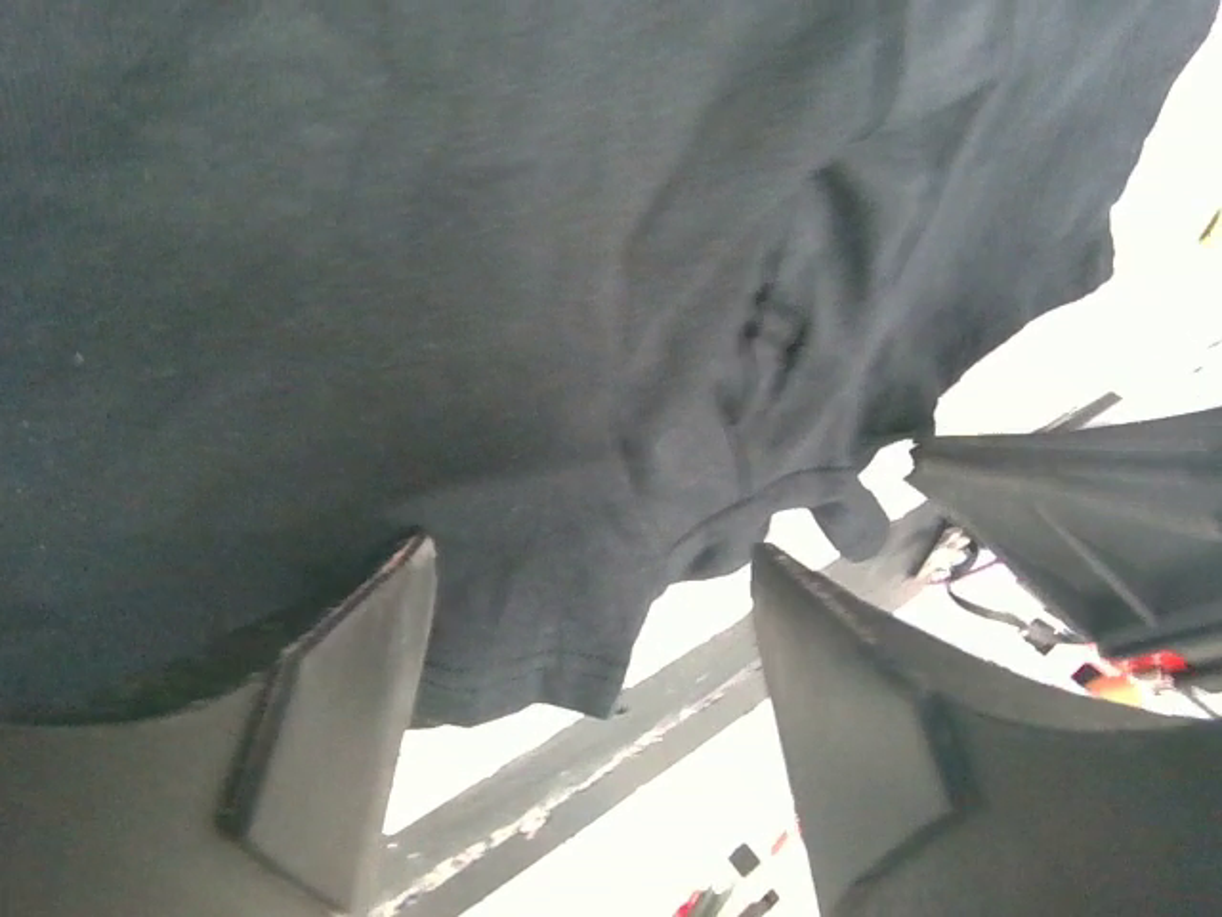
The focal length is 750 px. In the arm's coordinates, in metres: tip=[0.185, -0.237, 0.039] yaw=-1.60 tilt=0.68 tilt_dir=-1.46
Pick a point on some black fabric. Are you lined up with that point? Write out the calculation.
Black fabric: at (569, 287)
Where the gripper would land if lowered vertically: (536, 502)
Error right in the picture ≈ 0.012 m
Error up in the picture ≈ 0.047 m
Picture right, in the arm's axes = (cos(yaw), sin(yaw)) = (cos(-1.60), sin(-1.60)) = (-0.029, -1.000)
Picture up, in the arm's axes = (-sin(yaw), cos(yaw)) = (1.000, -0.029)
Move = error right × picture right + error up × picture up = 0.012 × (-0.029, -1.000) + 0.047 × (1.000, -0.029) = (0.047, -0.013) m
Goal = tip + move = (0.185, -0.237) + (0.047, -0.013) = (0.232, -0.250) m
Distance to move = √(0.047² + (-0.013)²) = 0.049 m
Lined up (within 0.02 m)? 0.049 ≥ 0.02, so no
